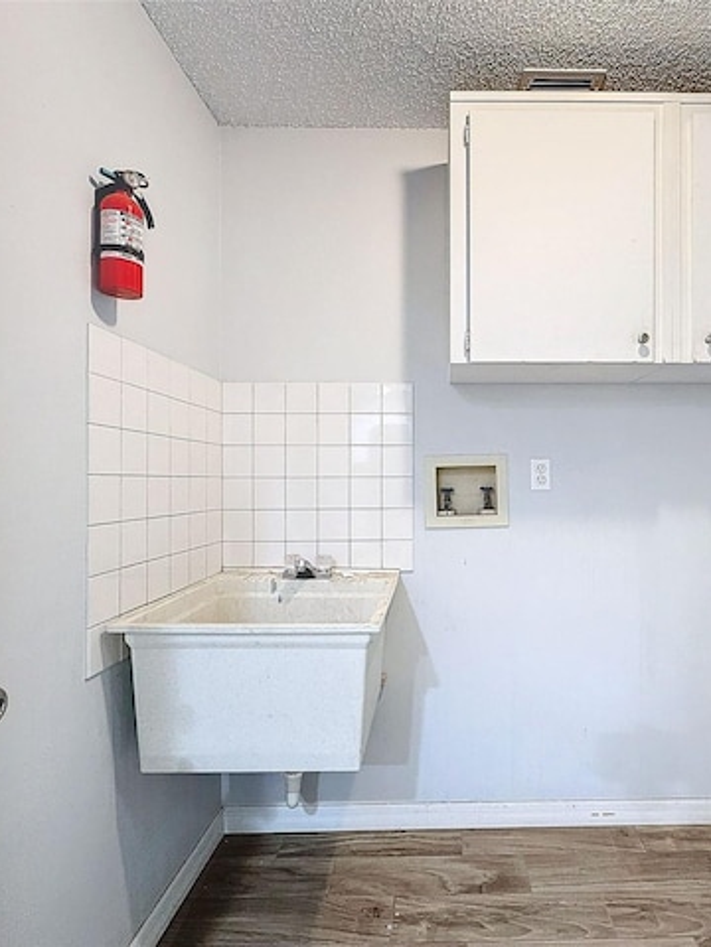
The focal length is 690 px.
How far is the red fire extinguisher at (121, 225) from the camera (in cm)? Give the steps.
Opposite edges: (120, 169), (125, 300)
Actual size ≈ 27.5 cm
Apparent size = √((125 − 120)² + (300 − 169)²) = 131 px
Depth = focal length × actual size ÷ apparent size = 690 × 27.5 ÷ 131 = 144.8 cm
